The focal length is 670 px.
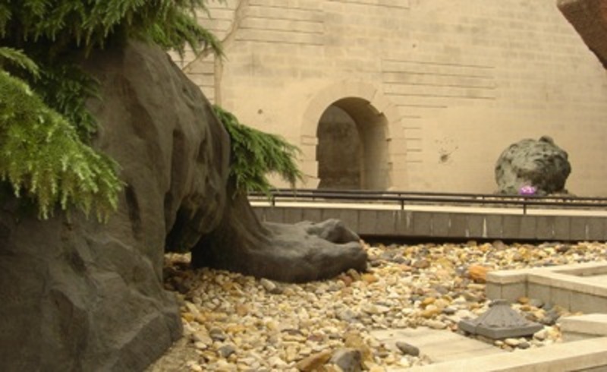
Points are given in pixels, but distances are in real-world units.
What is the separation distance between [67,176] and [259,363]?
1.60 meters

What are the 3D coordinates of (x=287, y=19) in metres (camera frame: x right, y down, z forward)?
(-0.29, -3.11, 12.57)

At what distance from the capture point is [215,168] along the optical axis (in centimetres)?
472

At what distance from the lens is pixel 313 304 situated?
499cm

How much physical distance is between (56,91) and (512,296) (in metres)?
3.88

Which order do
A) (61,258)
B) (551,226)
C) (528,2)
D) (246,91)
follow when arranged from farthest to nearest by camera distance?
(528,2)
(246,91)
(551,226)
(61,258)

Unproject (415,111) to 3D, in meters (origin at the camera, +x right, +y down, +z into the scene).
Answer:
(2.24, -1.50, 13.52)

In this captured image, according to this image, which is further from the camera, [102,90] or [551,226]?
[551,226]

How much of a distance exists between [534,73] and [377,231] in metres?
8.36

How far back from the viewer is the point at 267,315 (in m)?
4.55

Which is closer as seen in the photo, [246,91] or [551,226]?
[551,226]

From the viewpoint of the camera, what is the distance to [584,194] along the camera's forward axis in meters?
15.2

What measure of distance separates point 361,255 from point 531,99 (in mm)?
9953

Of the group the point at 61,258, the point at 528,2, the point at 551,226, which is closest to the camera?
the point at 61,258

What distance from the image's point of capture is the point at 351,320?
466 centimetres

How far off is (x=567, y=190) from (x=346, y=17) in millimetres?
5506

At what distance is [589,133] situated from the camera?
603 inches

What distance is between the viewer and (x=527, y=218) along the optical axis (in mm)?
8195

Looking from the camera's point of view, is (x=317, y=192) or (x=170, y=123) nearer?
(x=170, y=123)

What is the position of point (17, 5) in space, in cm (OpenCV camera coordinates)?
(-135, -85, 318)

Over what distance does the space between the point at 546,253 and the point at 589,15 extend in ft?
10.5

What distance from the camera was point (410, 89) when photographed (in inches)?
531

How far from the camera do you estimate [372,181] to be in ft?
46.4
